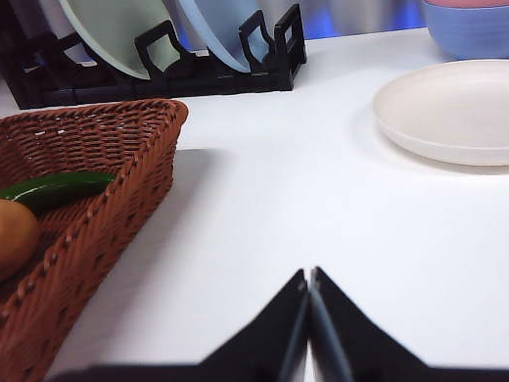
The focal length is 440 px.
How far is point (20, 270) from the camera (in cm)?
30.2
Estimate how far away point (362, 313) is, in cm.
10.1
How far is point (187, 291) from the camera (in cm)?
29.1
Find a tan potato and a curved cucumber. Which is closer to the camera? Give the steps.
Tan potato: pixel (14, 225), depth ≈ 28.3 cm
Curved cucumber: pixel (44, 193), depth ≈ 35.6 cm
Compare the depths: 28.3 < 35.6
Closer: tan potato
